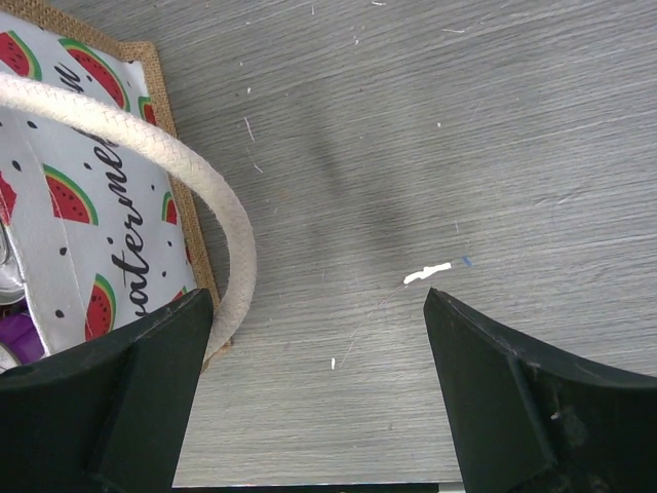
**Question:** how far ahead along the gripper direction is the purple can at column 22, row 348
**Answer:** 6 mm

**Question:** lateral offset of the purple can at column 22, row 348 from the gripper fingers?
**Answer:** left 145 mm

